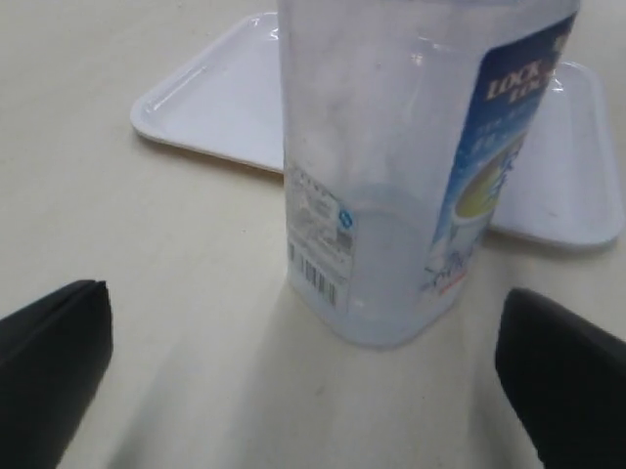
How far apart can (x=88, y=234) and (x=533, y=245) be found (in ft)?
0.651

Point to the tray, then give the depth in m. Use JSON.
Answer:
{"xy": [224, 106], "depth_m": 0.295}

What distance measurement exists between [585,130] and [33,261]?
0.968 ft

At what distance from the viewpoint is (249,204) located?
0.233 m

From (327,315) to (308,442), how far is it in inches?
1.64

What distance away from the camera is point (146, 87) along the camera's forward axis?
12.29 inches

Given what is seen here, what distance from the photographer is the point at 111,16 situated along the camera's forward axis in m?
0.395

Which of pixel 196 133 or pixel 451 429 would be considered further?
pixel 196 133

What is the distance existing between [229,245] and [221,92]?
0.437ft

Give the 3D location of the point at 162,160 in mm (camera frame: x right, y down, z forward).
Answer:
(-79, -28, 256)

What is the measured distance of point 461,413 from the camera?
0.160 metres

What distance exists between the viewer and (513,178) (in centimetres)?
24.9

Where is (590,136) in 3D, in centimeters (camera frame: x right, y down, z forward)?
(16.0, -4.4, 27.9)

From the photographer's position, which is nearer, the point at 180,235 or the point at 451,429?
the point at 451,429

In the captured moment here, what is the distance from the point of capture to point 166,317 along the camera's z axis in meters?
0.185

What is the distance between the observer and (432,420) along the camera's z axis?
15.8cm

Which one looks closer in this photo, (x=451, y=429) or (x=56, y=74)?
(x=451, y=429)

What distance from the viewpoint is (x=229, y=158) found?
25.2 centimetres

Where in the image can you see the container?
[380, 194]
